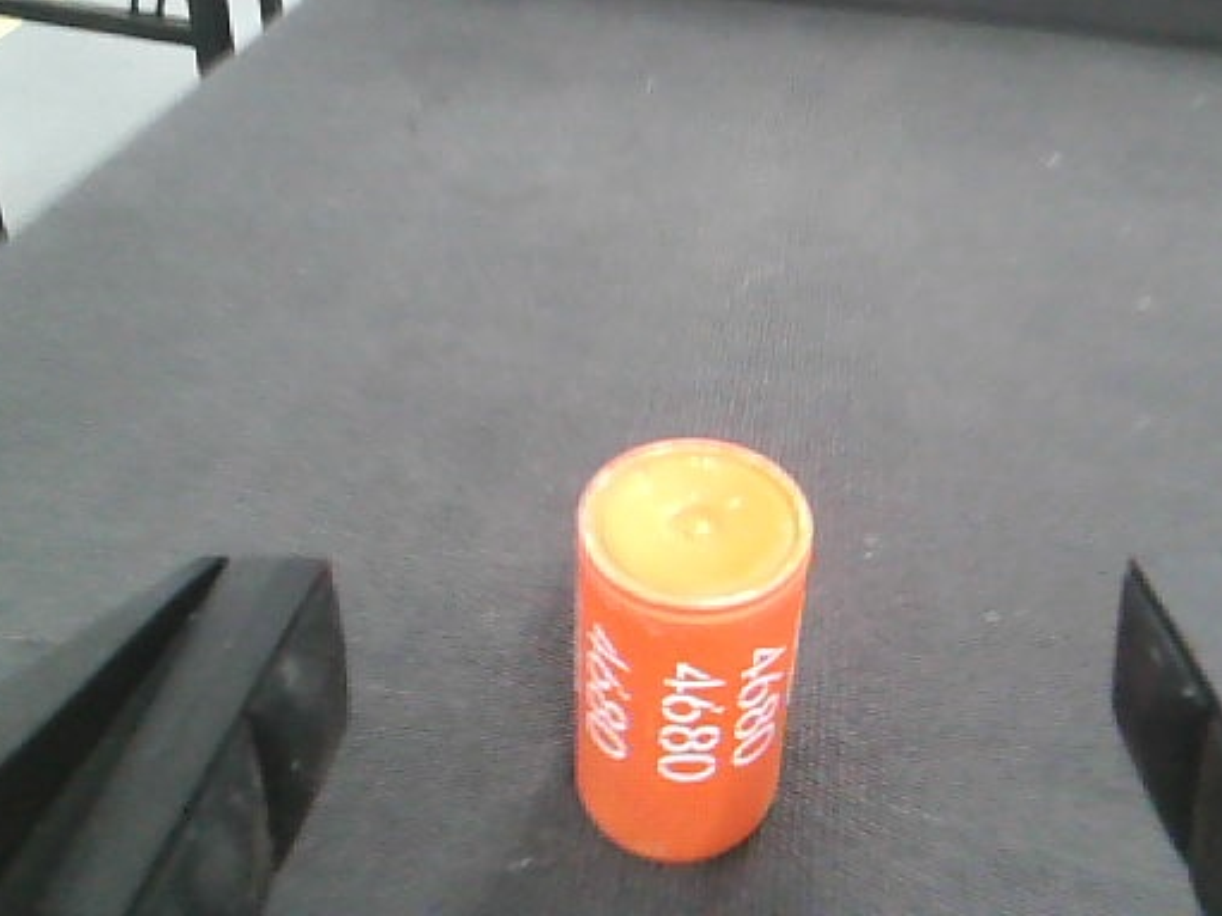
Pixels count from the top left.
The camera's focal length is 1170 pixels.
> Whats the length of the orange-red cylinder at (x=689, y=651)
(in cm)
9
> how wide the orange-red cylinder at (x=689, y=651) is in cm?
4
> Report the depth value at the orange-red cylinder at (x=689, y=651). (in cm)
21
